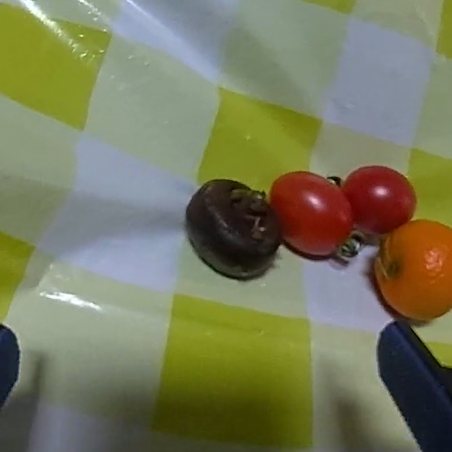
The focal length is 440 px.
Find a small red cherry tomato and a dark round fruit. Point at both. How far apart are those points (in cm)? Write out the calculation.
Small red cherry tomato: pixel (312, 207), depth ≈ 18.2 cm
Dark round fruit: pixel (230, 220), depth ≈ 16.9 cm
Gap across the image ≈ 3.7 cm
Depth gap = 18.2 - 16.9 = 1.3 cm
Distance = √(gap across the image² + depth gap²) = √(3.7² + 1.3²) = 3.9 cm
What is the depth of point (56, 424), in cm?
11.7
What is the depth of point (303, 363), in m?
0.156
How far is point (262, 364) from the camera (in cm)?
15.2
